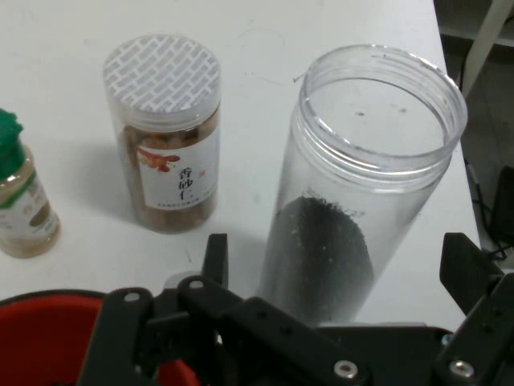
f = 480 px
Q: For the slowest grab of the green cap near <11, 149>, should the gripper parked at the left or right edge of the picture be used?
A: right
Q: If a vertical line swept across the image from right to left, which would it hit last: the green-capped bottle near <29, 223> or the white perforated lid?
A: the green-capped bottle
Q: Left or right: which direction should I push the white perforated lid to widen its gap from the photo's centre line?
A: left
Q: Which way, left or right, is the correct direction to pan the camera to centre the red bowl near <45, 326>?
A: left
